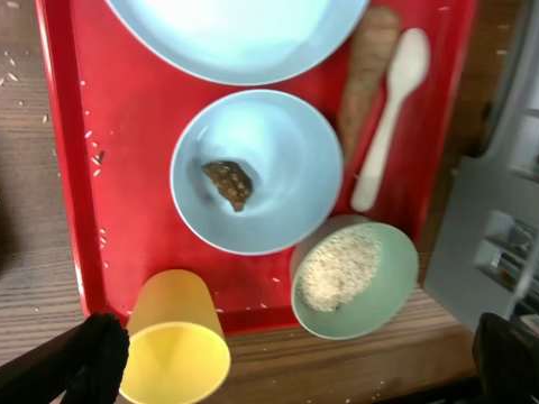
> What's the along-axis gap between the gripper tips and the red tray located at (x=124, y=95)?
It's 7 inches.
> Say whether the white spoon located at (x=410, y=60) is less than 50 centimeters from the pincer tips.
yes
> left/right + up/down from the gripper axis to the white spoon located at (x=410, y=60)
It's 4 inches to the right and 2 inches up in the gripper's frame.
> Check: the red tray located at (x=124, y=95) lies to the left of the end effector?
yes
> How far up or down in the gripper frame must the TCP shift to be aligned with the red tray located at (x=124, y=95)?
The up/down move of the end effector in its own frame that lines it up with the red tray located at (x=124, y=95) is 1 inch up.
